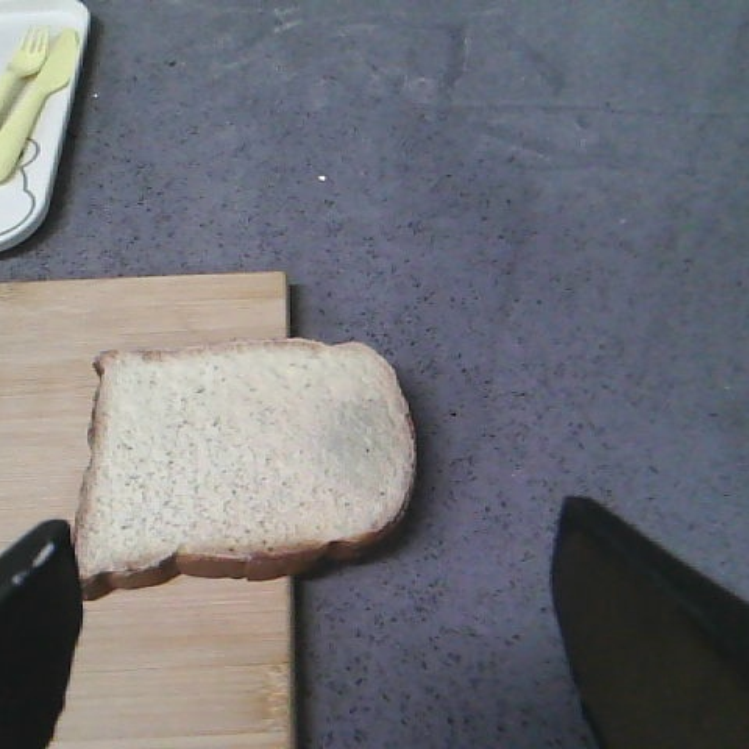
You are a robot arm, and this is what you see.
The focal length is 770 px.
(1) Project the fingertip-to-bread vector onto the approach axis: how long is it? Report lengths in mm.
Solution: 190 millimeters
(2) I need to center on the bread. Shift left or right?
Solution: left
